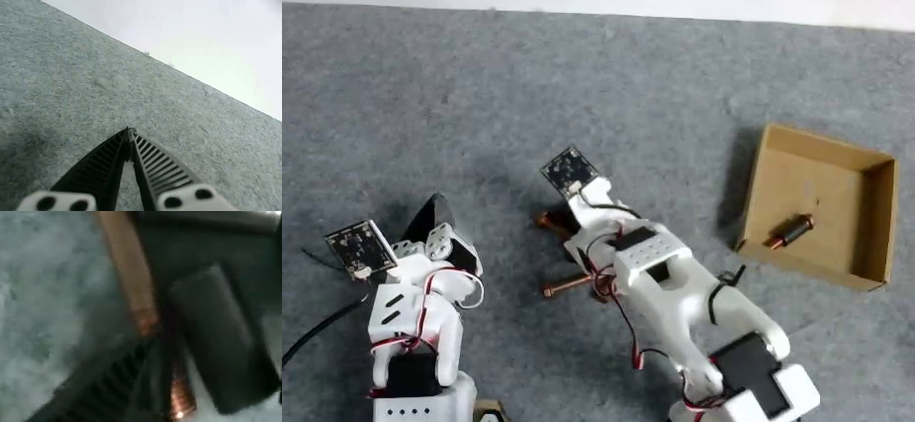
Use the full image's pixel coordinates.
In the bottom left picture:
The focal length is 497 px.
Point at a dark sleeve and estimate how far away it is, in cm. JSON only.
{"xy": [216, 316], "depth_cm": 11.9}
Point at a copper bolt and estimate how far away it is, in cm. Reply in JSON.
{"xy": [116, 227], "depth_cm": 12.1}
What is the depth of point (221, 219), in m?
0.12
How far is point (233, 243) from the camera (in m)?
0.13
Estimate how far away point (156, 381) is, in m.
0.11
